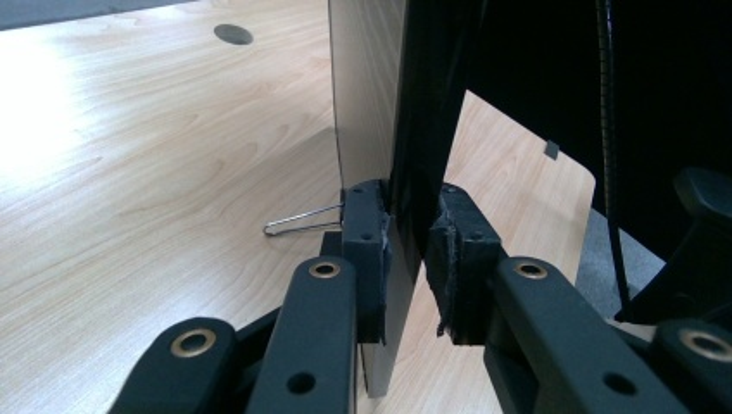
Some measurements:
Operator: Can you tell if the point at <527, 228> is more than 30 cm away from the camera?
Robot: Yes.
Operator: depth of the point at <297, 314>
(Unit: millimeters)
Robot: 63
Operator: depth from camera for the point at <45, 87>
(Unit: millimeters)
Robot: 333
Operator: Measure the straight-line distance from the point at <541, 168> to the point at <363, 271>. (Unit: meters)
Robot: 0.521
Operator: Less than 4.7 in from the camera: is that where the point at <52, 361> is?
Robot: No.
